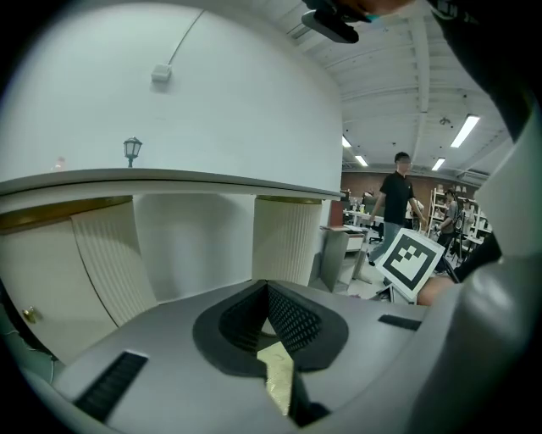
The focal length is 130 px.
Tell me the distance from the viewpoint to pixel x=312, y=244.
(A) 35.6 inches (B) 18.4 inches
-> (B)
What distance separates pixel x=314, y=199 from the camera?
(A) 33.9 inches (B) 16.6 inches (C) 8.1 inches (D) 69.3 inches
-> (B)
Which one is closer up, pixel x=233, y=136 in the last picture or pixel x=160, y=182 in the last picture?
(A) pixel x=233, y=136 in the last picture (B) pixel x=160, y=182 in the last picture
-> (B)
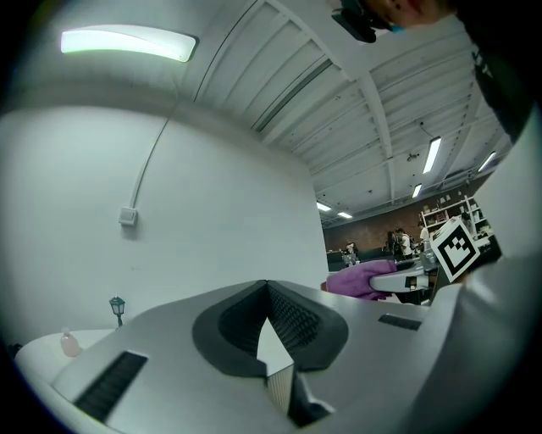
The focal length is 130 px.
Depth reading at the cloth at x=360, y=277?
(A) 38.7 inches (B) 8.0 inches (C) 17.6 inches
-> (B)
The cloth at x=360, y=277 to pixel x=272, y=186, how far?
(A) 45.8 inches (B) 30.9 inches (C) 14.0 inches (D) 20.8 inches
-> (A)
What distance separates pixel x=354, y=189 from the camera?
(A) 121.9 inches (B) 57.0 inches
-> (A)
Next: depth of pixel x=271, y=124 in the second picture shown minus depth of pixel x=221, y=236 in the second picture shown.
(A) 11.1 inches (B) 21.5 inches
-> (B)
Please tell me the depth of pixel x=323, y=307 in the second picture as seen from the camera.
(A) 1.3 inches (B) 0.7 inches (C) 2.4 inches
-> (C)
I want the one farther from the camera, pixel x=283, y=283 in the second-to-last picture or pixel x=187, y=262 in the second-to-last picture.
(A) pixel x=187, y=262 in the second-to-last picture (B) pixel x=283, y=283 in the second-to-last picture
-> (A)
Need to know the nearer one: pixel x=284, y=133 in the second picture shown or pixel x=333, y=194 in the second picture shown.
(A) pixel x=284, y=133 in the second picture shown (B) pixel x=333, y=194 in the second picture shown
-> (A)
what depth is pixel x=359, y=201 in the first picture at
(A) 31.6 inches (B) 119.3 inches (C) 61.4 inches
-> (B)
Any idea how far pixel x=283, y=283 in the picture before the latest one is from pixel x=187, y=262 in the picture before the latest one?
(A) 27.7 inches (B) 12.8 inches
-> (A)
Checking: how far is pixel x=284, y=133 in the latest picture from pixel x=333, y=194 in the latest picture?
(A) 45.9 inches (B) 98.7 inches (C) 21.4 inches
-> (B)
